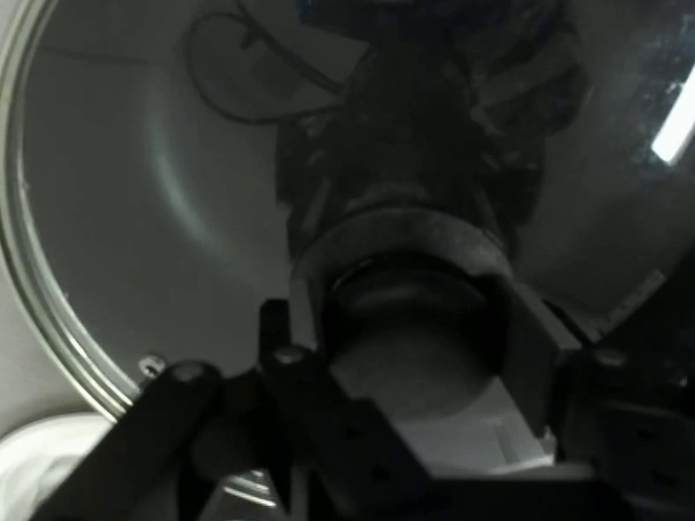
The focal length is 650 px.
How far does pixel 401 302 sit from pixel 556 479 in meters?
0.06

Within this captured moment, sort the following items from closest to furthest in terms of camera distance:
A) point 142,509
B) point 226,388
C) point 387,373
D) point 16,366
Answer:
1. point 142,509
2. point 226,388
3. point 387,373
4. point 16,366

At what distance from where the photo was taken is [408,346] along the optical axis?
155 mm

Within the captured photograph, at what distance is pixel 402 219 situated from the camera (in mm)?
164

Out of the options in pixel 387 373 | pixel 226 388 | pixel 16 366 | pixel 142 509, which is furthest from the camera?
pixel 16 366

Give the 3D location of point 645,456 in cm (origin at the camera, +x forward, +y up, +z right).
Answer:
(9.8, -2.8, 4.2)

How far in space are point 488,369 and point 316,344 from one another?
0.05 metres

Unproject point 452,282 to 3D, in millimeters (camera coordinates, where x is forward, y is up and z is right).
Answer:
(157, -5, 24)

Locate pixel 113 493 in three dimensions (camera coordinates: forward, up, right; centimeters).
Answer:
(9.0, -3.3, -3.3)

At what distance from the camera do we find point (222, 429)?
11.5cm

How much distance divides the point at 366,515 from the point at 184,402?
1.62 inches

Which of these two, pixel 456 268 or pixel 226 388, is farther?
pixel 456 268

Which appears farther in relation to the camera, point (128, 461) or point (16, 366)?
point (16, 366)

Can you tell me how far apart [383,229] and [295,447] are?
0.07 meters

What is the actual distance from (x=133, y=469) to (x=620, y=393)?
8.4cm

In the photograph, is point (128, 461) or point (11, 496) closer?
point (128, 461)

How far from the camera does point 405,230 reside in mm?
164

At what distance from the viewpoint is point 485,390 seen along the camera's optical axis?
6.40 inches

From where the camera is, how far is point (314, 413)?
104mm

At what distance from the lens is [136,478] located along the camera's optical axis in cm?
9.2

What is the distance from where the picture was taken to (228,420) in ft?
0.38

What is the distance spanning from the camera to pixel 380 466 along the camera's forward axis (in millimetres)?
93

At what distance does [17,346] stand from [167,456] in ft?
1.16
